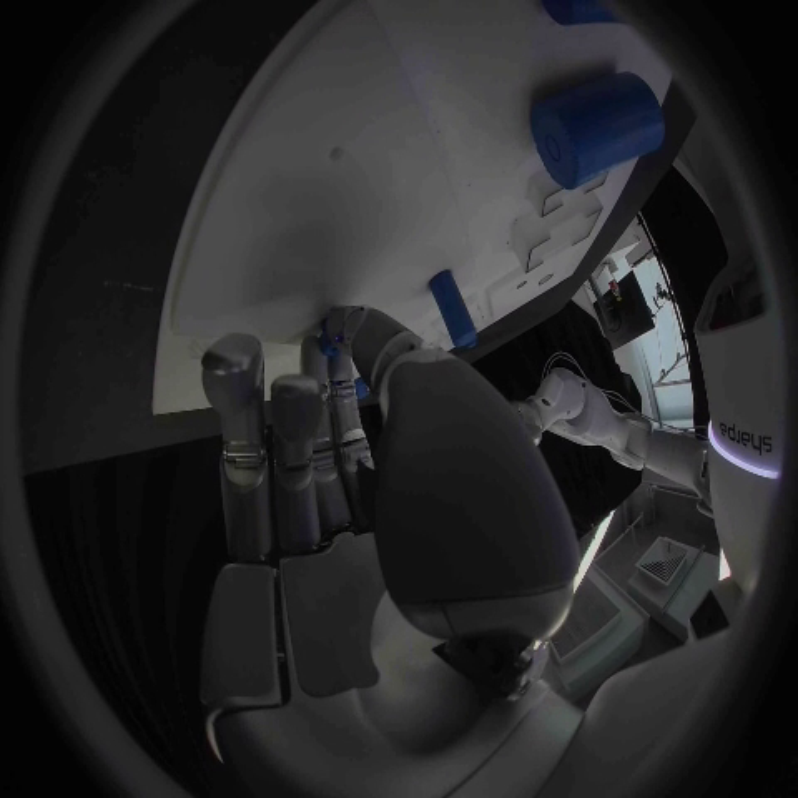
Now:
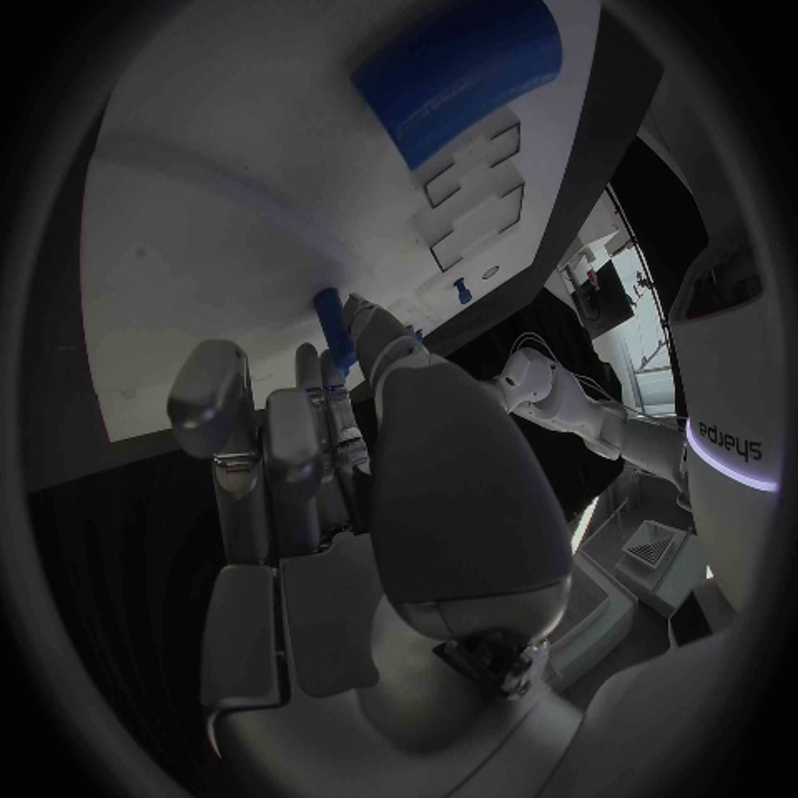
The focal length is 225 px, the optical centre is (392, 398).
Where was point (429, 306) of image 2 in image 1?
[490, 305]
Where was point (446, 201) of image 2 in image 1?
[550, 214]
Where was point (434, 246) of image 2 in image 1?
[533, 249]
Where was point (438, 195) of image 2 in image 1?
[548, 207]
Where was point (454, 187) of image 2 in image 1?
[558, 203]
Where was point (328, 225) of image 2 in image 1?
[463, 212]
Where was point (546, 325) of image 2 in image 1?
[569, 335]
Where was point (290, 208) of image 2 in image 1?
[450, 186]
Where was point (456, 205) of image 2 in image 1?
[554, 218]
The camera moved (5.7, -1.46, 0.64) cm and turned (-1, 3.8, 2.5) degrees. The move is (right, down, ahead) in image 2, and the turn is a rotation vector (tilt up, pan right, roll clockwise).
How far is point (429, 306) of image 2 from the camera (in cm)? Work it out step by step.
Match in image 1: (490, 305)
Lens distortion: too large to triangulate
Depth ≈ 25.1 cm
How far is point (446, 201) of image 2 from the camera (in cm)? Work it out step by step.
Match in image 1: (550, 214)
Lens distortion: too large to triangulate
Depth ≈ 9.6 cm
